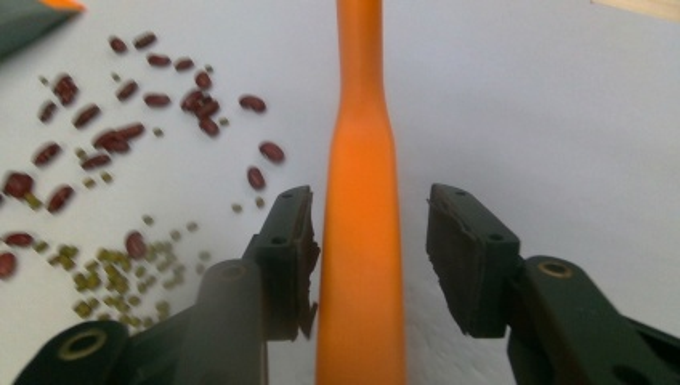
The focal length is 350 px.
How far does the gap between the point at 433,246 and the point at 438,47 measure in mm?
170

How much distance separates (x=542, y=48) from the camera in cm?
21.3

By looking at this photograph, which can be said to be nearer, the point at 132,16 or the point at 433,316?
the point at 433,316

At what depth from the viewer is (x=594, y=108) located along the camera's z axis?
0.627ft

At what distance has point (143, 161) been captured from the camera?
0.648ft

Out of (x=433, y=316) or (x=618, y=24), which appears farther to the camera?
(x=618, y=24)

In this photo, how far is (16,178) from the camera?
19.5cm

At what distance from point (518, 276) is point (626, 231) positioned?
0.133 meters

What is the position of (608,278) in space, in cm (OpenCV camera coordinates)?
(11.9, 3.8, 15.2)

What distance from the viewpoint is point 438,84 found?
0.681 ft

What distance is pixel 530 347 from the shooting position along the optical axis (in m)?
0.063

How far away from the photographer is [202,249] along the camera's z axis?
0.561 feet

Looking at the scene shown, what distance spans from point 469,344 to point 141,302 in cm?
14.7

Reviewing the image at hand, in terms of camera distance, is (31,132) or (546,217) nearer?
(546,217)

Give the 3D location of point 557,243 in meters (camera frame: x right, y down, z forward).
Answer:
(0.101, 0.024, 0.161)

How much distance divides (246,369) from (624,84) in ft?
0.806

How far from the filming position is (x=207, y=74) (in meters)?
0.224
